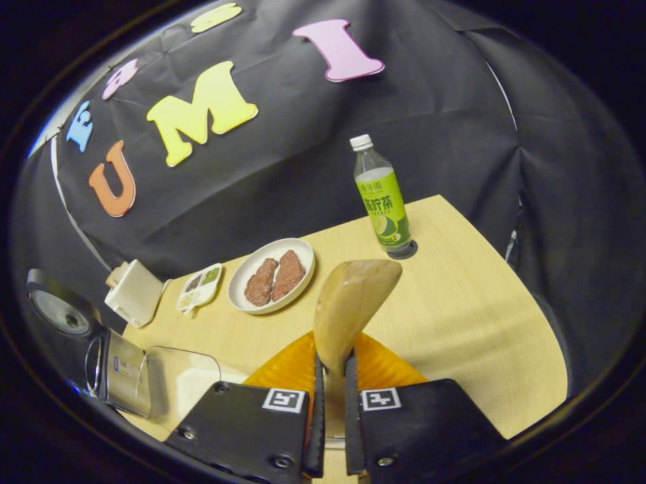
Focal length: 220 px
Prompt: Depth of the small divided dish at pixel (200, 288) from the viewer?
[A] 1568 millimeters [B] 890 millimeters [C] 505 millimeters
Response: C

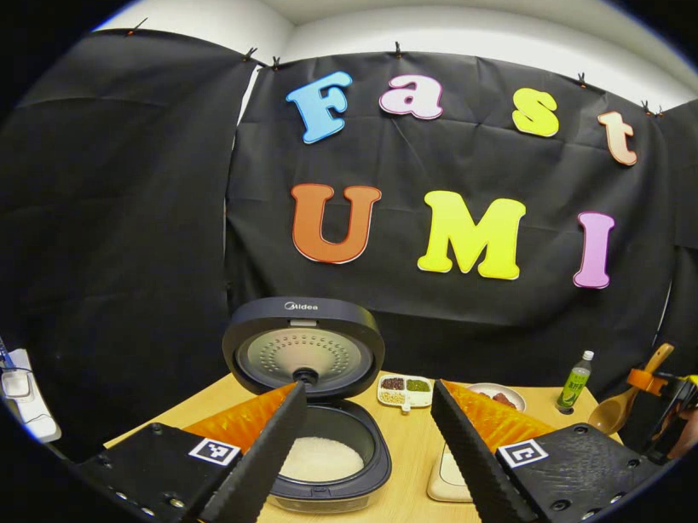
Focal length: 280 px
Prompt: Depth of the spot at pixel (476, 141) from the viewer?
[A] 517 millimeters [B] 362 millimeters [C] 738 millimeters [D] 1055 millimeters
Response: C

